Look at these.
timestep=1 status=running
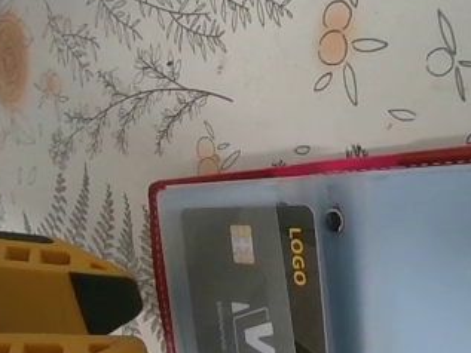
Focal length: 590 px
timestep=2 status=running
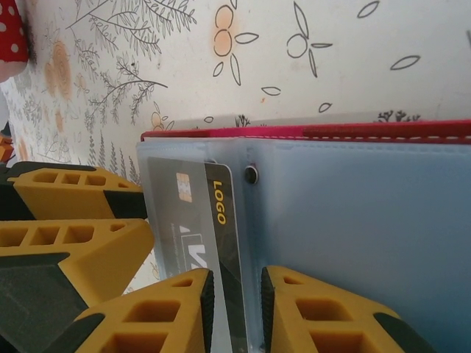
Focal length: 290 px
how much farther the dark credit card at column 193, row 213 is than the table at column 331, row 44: 4 centimeters
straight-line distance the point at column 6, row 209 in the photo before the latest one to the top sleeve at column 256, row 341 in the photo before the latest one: 20 centimeters
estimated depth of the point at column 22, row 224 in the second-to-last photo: 30 centimeters
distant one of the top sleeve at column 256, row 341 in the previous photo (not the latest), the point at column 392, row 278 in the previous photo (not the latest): the top sleeve at column 256, row 341 in the previous photo (not the latest)
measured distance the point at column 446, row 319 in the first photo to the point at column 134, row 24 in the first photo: 15 centimeters
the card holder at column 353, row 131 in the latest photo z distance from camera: 7 centimeters
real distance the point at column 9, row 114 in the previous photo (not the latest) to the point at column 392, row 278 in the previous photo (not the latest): 23 centimeters
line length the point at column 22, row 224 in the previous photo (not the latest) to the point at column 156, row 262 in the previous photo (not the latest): 12 centimeters
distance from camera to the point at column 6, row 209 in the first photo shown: 32 centimeters
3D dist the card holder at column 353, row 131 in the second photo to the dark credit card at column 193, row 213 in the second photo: 7 centimeters
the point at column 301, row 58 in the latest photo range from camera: 8 centimeters
